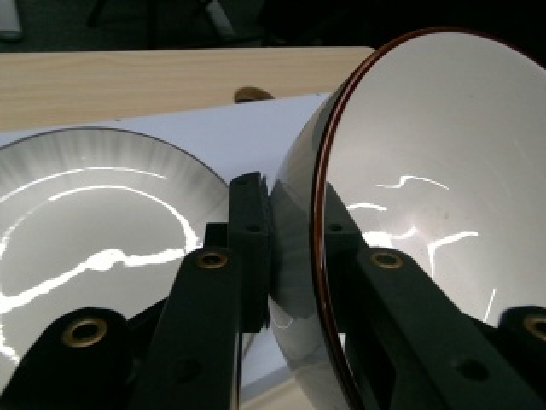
**Question:** Looking at this photo, what's the depth of the bowl at [473, 171]?
**Answer:** About 0.178 m.

**Question:** Estimate the distance between the camera and the surface at [0, 366].
**Answer:** About 0.172 m.

**Question:** How far off is the surface at [70, 209] from whoever took this picture?
**Answer:** About 0.225 m.

**Question:** How far back from the lens is the surface at [420, 304]?
**Answer:** About 0.063 m.

